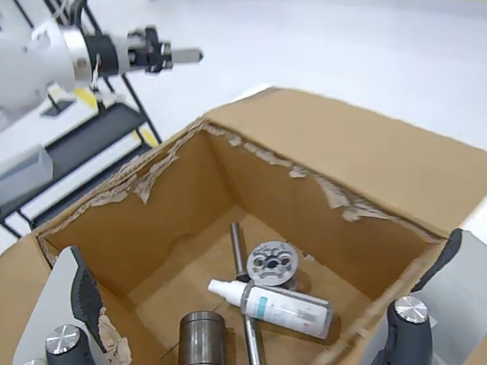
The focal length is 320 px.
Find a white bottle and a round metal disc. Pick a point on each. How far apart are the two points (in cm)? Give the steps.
White bottle: at (282, 308), depth ≈ 33.2 cm
Round metal disc: at (271, 262), depth ≈ 36.7 cm
Offset in the image plane ≈ 4.4 cm
Depth offset = 36.7 - 33.2 = 3.5 cm
Distance = √(offset in the image plane² + depth offset²) = √(4.4² + 3.5²) = 5.6 cm
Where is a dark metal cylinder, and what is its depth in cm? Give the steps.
Pixel: (200, 352)
Edges: (178, 351), (225, 351)
Span in the image = 225 - 178 = 47 px
Real span ≈ 4.7 cm
Depth = focal length · real span / span in the image = 320 · 4.7 / 47 = 32.0 cm
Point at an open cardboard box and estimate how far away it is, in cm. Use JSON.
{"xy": [389, 161], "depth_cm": 27.1}
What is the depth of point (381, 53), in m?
1.990
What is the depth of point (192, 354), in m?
0.323
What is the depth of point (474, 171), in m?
0.244
